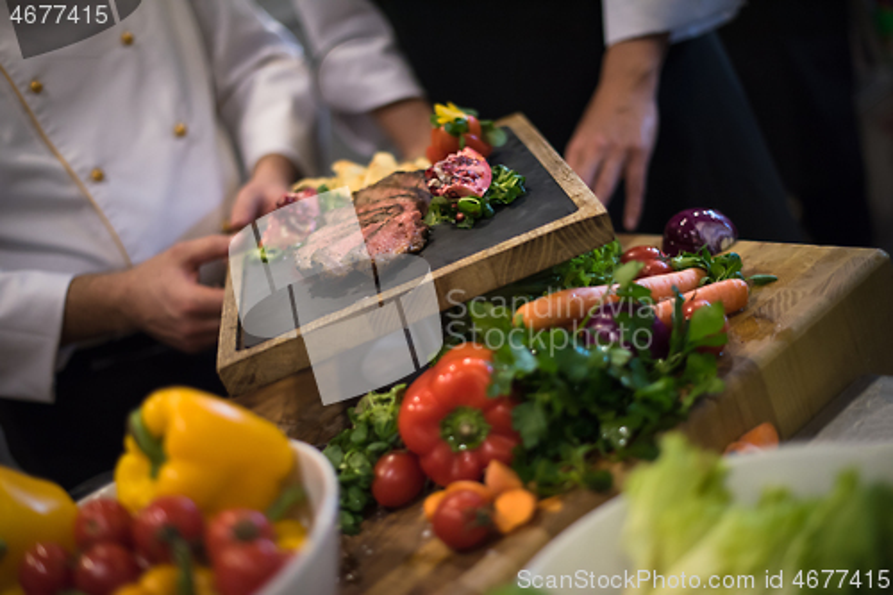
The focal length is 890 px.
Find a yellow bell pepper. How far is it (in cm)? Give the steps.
Pixel: (200, 454)
Edge pixels: (125, 447), (293, 461)
Span in the image = sqrt((293 - 125)^2 + (461 - 447)^2) = 169 px
Physical span: about 9.7 cm
Depth = focal length * physical span / span in the image = 890 * 9.7 / 169 = 51.1 cm
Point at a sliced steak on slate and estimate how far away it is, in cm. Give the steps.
Pixel: (374, 231)
Edge pixels: (299, 268), (427, 192)
Span in the image = sqrt((427 - 299)^2 + (268 - 192)^2) = 149 px
Physical span: about 12.8 cm
Depth = focal length * physical span / span in the image = 890 * 12.8 / 149 = 76.5 cm
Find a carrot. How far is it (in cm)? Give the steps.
Pixel: (592, 297)
Edge pixels: (517, 315), (706, 274)
Span in the image = sqrt((706 - 517)^2 + (315 - 274)^2) = 193 px
Physical span: about 14.7 cm
Depth = focal length * physical span / span in the image = 890 * 14.7 / 193 = 67.8 cm
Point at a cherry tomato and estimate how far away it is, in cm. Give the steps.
Pixel: (166, 524)
Edge pixels: (136, 545), (197, 508)
Span in the image = sqrt((197 - 136)^2 + (545 - 508)^2) = 71 px
Physical span: about 3.8 cm
Depth = focal length * physical span / span in the image = 890 * 3.8 / 71 = 47.6 cm
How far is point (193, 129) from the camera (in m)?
1.02
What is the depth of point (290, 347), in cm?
69.4
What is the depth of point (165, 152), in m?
0.98
